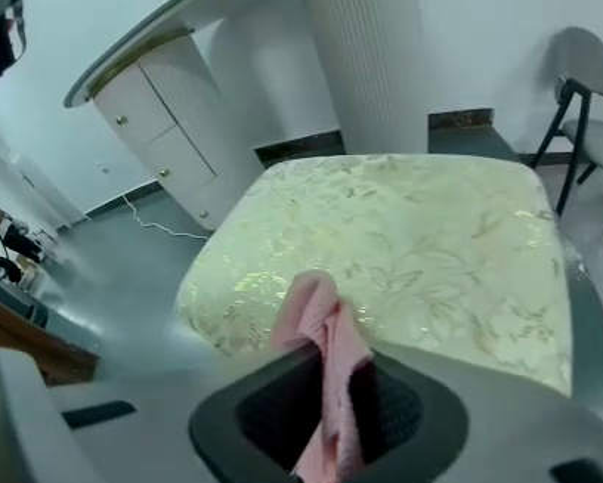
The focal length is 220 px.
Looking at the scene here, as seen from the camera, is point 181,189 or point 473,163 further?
point 181,189

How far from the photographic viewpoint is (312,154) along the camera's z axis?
45.11 inches

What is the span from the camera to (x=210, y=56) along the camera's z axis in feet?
2.641

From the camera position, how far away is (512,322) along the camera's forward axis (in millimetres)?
94

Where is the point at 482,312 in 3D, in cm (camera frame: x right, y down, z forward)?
(10.8, 4.5, 10.6)

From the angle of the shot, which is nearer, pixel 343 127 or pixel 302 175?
pixel 302 175

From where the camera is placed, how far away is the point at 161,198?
151.5 cm

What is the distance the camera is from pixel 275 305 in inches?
6.93

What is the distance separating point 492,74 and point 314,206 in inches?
43.73

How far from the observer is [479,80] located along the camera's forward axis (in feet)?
2.079

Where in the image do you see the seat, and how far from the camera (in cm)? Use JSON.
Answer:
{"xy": [418, 231], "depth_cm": 15.2}

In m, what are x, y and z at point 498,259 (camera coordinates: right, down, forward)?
(0.132, 0.014, 0.115)

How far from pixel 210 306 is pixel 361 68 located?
22.07 inches

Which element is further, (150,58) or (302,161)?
(150,58)

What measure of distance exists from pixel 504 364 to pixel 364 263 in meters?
0.117

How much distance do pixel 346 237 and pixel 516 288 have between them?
0.422 ft

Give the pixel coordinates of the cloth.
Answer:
(309, 307)

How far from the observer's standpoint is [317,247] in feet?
0.604

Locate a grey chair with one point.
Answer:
(602, 136)

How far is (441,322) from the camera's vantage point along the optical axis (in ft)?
0.374
